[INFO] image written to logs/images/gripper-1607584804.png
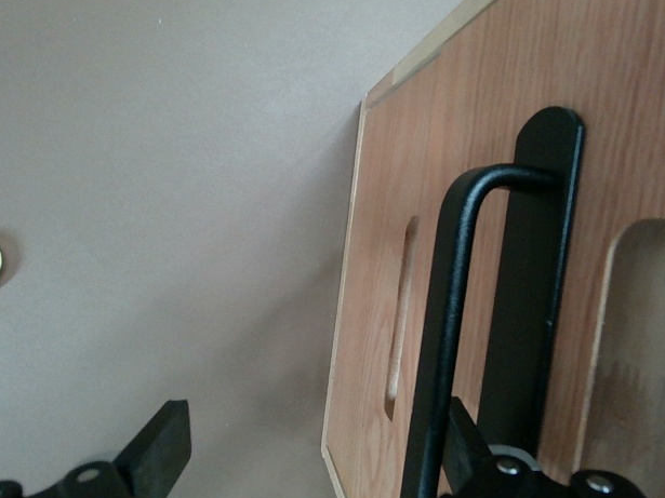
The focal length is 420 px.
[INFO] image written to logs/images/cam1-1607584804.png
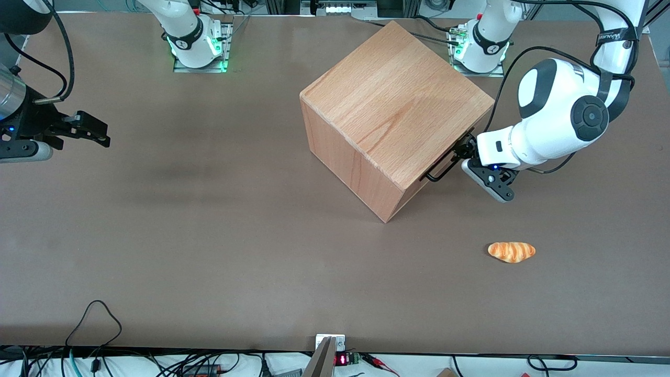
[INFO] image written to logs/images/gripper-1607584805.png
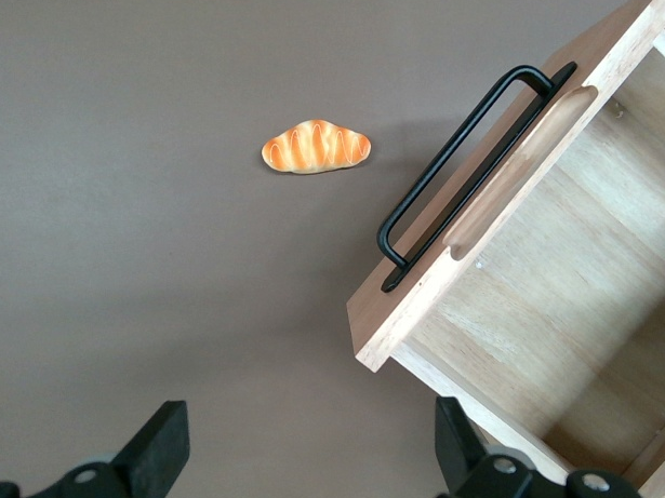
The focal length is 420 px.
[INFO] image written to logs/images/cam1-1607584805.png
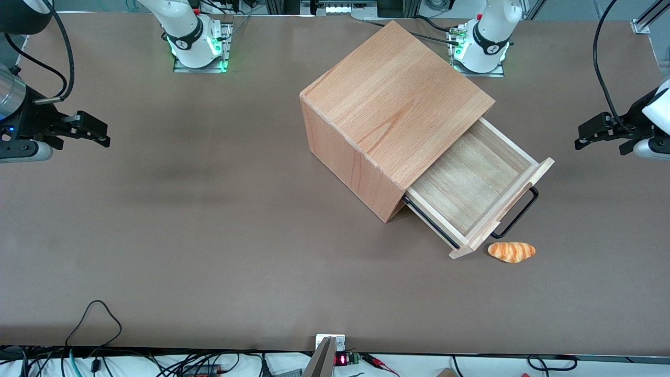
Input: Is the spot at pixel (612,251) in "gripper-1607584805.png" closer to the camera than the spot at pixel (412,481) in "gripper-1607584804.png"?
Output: Nope
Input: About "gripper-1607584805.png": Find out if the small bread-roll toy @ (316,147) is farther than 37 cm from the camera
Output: Yep
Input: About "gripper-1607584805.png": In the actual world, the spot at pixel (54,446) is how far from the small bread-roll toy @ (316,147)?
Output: 54.3 cm
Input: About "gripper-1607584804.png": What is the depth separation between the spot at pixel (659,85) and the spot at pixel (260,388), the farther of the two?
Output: 27.8 cm
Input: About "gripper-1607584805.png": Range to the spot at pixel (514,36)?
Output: 53.2 cm
